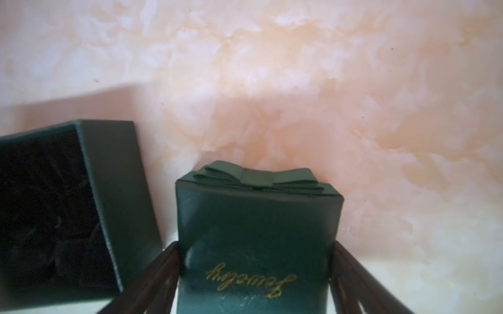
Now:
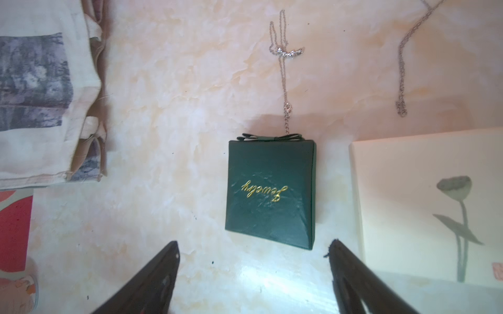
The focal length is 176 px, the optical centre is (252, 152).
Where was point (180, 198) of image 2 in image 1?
out of view
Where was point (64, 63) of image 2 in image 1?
out of view
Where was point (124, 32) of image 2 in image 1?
out of view
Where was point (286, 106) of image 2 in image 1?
out of view
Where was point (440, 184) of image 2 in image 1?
out of view
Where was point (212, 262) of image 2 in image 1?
out of view
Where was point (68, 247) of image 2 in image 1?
out of view
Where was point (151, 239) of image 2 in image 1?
out of view
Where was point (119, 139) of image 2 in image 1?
out of view
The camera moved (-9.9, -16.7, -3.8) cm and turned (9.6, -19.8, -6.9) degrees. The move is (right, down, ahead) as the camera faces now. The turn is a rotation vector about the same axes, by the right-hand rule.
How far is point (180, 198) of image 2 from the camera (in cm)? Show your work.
Same point in image 1: out of view, so can't triangulate
Depth ≈ 24.5 cm
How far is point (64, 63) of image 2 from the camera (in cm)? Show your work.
Same point in image 1: out of view, so can't triangulate
Depth ≈ 31.9 cm
